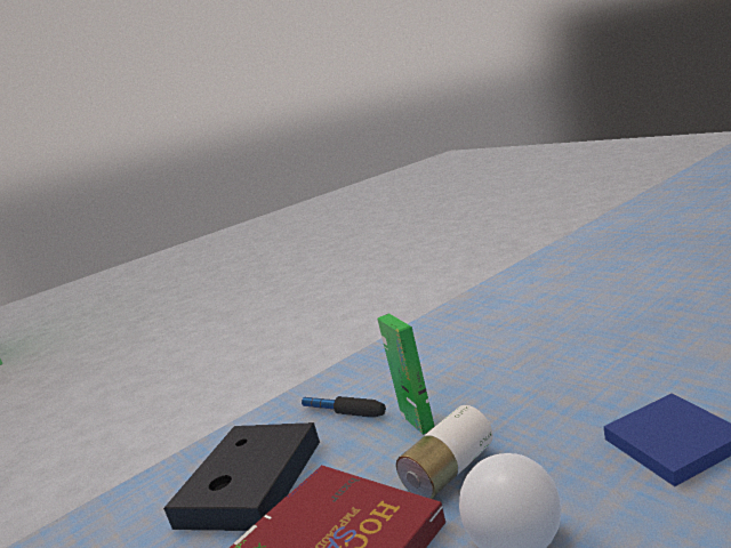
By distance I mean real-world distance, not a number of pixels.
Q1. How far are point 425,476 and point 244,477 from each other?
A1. 10.5 centimetres.

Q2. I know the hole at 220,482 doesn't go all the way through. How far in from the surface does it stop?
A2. 0.5 centimetres.

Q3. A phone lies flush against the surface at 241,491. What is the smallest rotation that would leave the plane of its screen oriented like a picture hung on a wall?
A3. 90°.

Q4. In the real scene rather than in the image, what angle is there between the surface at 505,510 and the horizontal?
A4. 54°.

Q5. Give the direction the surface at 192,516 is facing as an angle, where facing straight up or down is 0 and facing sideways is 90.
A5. 90°.

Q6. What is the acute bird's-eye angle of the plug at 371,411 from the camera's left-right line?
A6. 32°.

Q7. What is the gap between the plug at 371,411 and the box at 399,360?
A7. 1.1 centimetres.

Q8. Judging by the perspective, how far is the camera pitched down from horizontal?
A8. 17°.

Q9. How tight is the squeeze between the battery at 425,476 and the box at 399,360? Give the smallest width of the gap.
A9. 2.0 centimetres.

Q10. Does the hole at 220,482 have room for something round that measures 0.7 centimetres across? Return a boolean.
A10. True

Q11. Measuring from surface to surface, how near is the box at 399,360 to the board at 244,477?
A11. 5.3 centimetres.

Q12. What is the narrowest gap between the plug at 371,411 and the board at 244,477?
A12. 2.7 centimetres.

